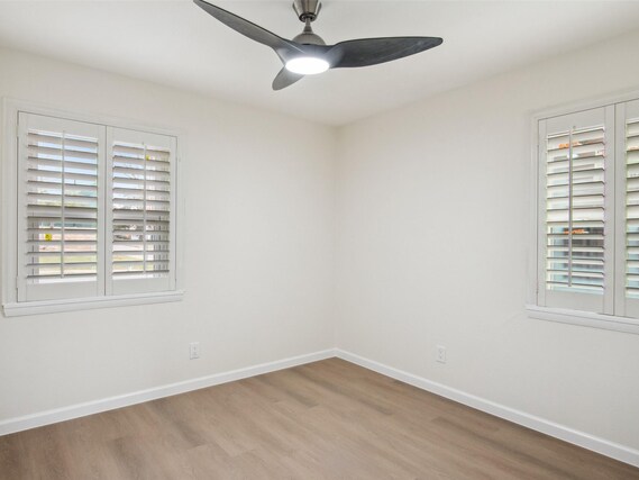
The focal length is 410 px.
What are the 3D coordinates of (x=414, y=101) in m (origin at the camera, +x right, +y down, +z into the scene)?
(0.84, -1.22, 3.66)

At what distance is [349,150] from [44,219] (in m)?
2.84

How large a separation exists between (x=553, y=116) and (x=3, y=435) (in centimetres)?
414

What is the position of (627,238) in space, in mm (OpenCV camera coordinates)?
(1776, -6, 2448)

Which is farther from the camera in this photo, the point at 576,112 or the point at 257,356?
the point at 257,356

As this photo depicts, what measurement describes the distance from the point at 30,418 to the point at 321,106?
330 centimetres

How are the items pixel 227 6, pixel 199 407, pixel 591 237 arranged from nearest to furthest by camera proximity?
pixel 227 6, pixel 591 237, pixel 199 407

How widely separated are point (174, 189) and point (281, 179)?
1110 millimetres

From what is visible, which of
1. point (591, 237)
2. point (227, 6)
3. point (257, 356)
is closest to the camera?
point (227, 6)

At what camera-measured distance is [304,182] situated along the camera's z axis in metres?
4.26

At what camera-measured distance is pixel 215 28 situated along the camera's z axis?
238 centimetres

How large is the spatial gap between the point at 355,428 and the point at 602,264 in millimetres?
1882

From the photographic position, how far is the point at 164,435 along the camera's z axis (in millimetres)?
2691

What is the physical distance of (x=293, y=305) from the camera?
4.20 metres

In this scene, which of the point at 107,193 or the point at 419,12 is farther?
the point at 107,193

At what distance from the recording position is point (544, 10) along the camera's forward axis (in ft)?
7.28

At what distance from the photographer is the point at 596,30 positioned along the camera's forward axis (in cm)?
244

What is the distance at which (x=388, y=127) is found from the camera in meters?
3.93

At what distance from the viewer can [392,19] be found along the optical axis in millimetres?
2279

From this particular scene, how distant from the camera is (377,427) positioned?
2881mm

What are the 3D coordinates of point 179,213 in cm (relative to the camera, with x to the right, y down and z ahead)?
(-115, -22, 335)

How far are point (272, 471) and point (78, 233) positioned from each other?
6.66ft

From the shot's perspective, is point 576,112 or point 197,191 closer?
point 576,112
